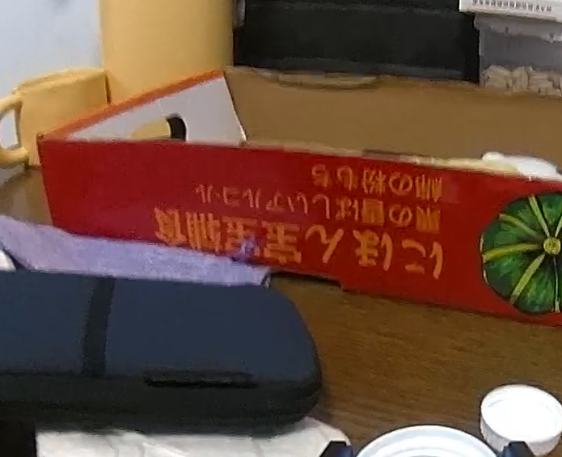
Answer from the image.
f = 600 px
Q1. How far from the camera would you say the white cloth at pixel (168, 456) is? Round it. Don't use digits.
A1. Sixteen centimetres.

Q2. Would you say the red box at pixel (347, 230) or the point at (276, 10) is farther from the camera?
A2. The point at (276, 10).

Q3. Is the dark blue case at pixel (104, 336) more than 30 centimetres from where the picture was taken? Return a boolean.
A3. False

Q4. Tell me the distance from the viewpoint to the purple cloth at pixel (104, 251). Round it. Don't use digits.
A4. Thirty-one centimetres.

